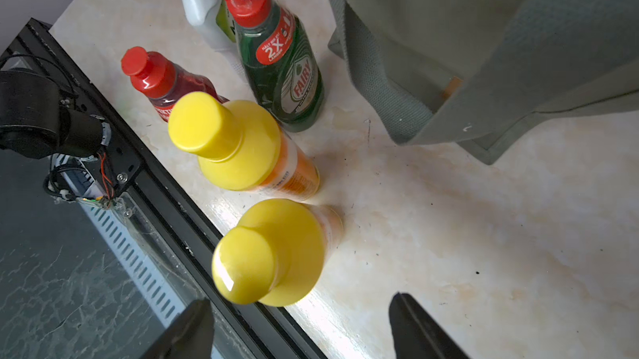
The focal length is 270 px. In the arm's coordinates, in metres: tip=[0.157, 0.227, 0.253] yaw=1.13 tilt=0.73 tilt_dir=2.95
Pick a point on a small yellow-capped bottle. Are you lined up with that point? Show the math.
Small yellow-capped bottle: pixel (269, 254)
Going straight down, the gripper lands at: (345, 255)
Gap right in the picture: about -0.015 m
Gap up in the picture: about 0.018 m
Picture right, in the arm's axes = (cos(yaw), sin(yaw)) = (cos(1.13), sin(1.13)) = (0.427, 0.904)
Picture up, in the arm's axes = (-sin(yaw), cos(yaw)) = (-0.904, 0.427)
Move = gap right * picture right + gap up * picture up = -0.015 * (0.427, 0.904) + 0.018 * (-0.904, 0.427) = (-0.023, -0.006) m
New position = tip + move = (0.157, 0.227) + (-0.023, -0.006) = (0.134, 0.221) m
Length of the move = sqrt((-0.023)^2 + (-0.006)^2) = 0.024 m
Lined up (within 0.02 m)? 0.024 >= 0.02, so no
